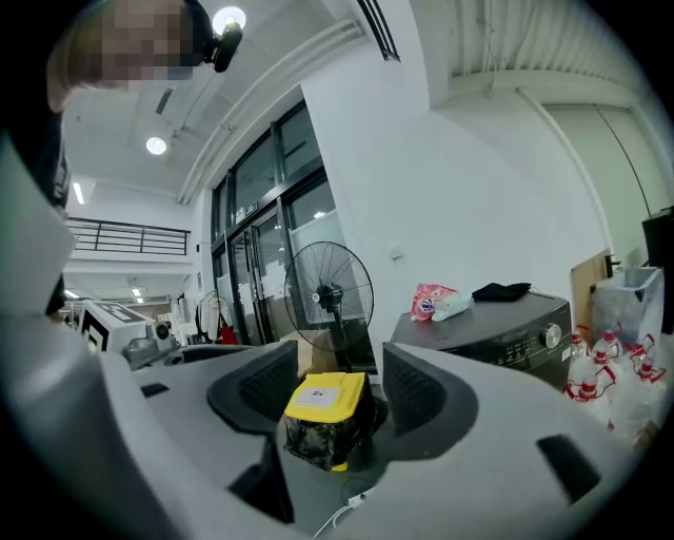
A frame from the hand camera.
Operator: How much distance separates the camera from the spot at pixel column 234, row 295?
A: 2.62 meters B: 1.75 meters C: 1.17 meters
Robot: A: 2.62 meters
Operator: Need the closer of the spot at pixel column 354, row 162 and the spot at pixel column 401, row 180 to the camera.
A: the spot at pixel column 354, row 162 B: the spot at pixel column 401, row 180
Robot: B: the spot at pixel column 401, row 180
Operator: Depth to the spot at pixel column 213, row 198, please.
A: 2.36 meters B: 5.15 meters C: 7.60 meters D: 3.48 meters
Robot: D: 3.48 meters
Operator: What distance is the spot at pixel column 332, row 239 from the camera at?
A: 15.29 meters B: 3.74 meters C: 1.85 meters D: 7.56 meters
Robot: C: 1.85 meters
Operator: How far apart are the spot at pixel column 433, row 281 and the spot at pixel column 431, row 159 in real space, point to point?
A: 0.98 meters B: 0.65 meters
Robot: A: 0.98 meters
